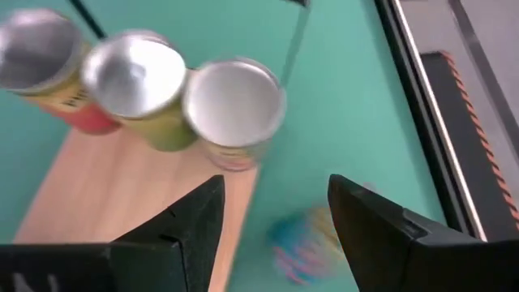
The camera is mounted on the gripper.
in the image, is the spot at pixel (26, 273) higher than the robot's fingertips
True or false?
False.
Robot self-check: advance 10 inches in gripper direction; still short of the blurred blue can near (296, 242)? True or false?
False.
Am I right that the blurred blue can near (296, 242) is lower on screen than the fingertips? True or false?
True.
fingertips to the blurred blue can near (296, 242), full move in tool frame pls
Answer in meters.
Right 0.031 meters, down 0.149 meters, forward 0.139 meters.
